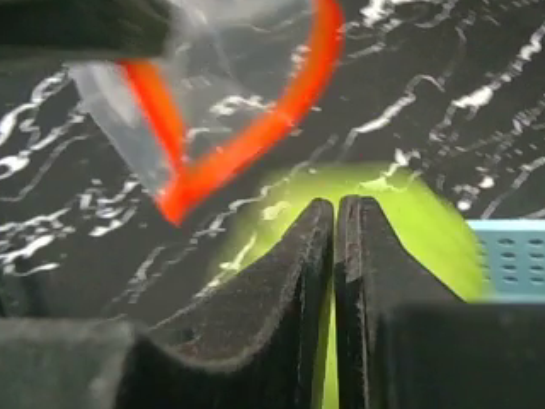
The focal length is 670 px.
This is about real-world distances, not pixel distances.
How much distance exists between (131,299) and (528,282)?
26.3 centimetres

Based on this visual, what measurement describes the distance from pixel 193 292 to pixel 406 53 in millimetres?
437

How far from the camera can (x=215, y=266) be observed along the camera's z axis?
10.2 centimetres

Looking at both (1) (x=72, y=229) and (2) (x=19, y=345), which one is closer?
(2) (x=19, y=345)

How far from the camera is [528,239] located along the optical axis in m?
0.324

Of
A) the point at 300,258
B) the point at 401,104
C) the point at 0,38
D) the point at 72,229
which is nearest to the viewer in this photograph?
the point at 300,258

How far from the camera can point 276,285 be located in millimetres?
98

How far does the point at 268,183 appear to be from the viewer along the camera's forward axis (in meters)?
0.486

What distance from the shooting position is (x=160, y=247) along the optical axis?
1.614 feet

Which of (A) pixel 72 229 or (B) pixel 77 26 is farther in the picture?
(A) pixel 72 229

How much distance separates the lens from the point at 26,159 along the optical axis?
0.579m

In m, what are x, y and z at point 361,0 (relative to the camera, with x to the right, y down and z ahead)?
(0.073, -0.168, 0.536)

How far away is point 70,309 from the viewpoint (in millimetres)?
494

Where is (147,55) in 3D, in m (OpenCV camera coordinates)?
(-0.038, -0.046, 0.208)

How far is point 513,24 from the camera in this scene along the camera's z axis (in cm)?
47.4

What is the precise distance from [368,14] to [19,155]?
309 millimetres

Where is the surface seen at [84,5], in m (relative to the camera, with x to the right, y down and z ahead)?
(-0.052, -0.056, 0.193)

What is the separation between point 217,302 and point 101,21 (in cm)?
13.3

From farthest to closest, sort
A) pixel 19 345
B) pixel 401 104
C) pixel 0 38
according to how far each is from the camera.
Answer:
pixel 401 104 > pixel 0 38 > pixel 19 345

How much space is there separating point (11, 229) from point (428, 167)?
321mm

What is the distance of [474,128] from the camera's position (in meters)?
0.446

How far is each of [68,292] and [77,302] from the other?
1.2cm

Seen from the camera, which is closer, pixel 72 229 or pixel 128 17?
pixel 128 17
